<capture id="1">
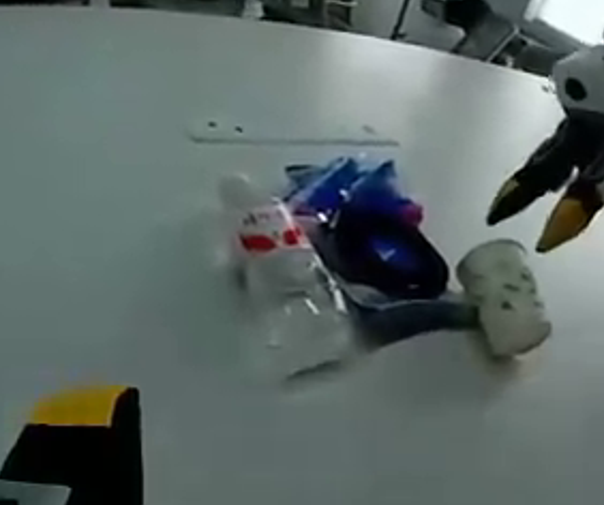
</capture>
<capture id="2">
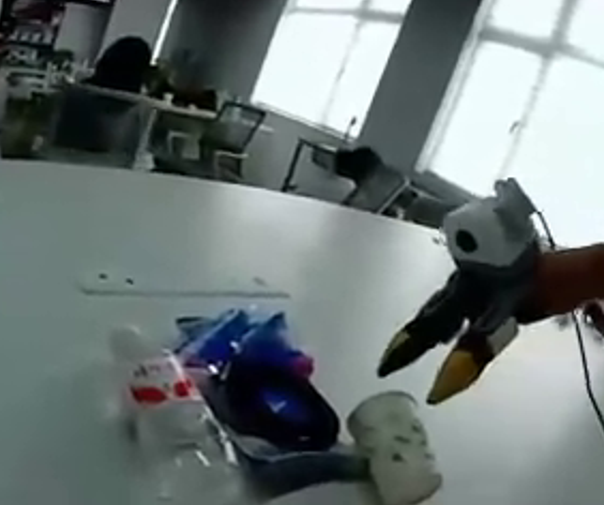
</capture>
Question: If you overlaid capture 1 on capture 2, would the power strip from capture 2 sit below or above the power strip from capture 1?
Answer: below

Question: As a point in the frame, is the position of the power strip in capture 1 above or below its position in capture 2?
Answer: above

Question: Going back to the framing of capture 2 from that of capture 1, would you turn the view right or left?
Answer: right

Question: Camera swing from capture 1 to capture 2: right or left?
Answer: right

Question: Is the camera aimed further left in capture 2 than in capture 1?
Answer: no

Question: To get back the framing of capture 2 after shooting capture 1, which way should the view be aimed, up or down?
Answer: up

